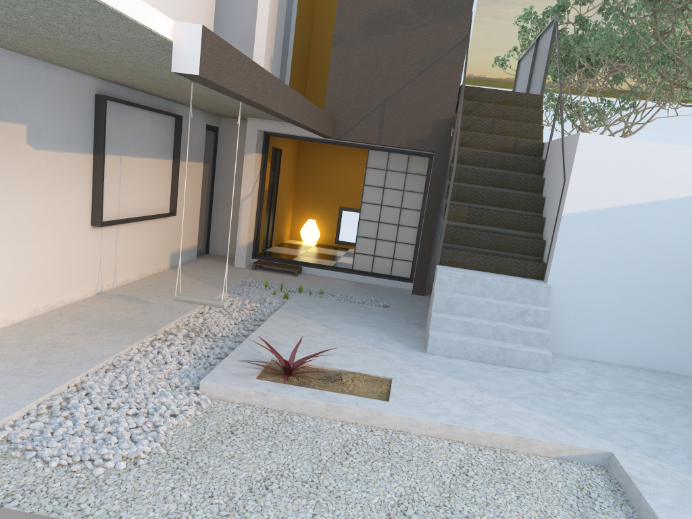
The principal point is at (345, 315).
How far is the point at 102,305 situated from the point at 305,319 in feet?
6.77

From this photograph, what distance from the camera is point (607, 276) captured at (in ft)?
20.0

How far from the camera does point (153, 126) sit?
709 cm

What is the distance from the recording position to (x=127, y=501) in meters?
2.92

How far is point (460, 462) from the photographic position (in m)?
3.81

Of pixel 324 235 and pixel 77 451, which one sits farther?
pixel 324 235

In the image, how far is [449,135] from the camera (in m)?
7.99

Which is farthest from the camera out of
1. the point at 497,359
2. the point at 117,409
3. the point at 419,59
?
the point at 419,59

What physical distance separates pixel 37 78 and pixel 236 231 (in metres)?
4.97

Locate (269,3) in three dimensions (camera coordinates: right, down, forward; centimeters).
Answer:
(-105, -430, 821)

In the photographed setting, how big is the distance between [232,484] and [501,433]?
1.89 metres

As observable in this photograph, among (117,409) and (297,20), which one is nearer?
(117,409)

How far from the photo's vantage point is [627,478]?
3705mm

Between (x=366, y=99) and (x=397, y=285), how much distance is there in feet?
9.05

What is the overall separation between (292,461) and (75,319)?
9.87 ft

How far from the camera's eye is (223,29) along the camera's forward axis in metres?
9.11

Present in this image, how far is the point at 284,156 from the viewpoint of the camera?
10.5 meters

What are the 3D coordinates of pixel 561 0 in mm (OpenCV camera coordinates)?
(4719, -6918, 13080)

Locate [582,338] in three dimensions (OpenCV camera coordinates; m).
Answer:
(2.48, 0.23, 6.26)

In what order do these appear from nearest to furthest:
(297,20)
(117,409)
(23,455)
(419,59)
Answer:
1. (23,455)
2. (117,409)
3. (419,59)
4. (297,20)

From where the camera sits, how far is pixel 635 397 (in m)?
5.26

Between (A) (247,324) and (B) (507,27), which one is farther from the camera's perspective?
(B) (507,27)

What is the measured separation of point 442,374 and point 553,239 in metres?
2.12
